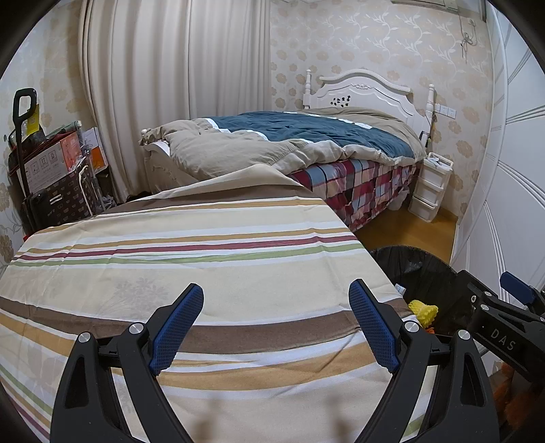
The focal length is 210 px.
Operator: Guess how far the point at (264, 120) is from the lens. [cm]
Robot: approx. 132.9cm
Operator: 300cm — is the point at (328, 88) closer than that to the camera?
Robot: yes
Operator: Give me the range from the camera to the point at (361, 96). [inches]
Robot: approx. 69.2in
